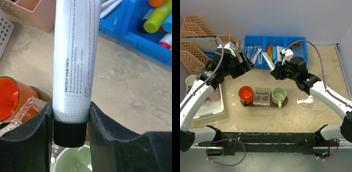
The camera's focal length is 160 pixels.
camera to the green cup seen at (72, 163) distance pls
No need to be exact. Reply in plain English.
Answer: In this image, the depth of the green cup seen at (72, 163) is roughly 30 cm.
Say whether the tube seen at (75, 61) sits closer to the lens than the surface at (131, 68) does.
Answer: yes
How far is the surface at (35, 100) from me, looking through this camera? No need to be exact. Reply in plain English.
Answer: Relative to the camera, the surface at (35, 100) sits at a depth of 28 cm.
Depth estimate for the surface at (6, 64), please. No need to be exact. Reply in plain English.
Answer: The distance from the camera to the surface at (6, 64) is 44 cm.
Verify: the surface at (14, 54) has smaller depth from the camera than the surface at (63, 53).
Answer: no
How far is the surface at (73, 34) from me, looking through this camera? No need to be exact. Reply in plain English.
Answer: The depth of the surface at (73, 34) is 12 cm.
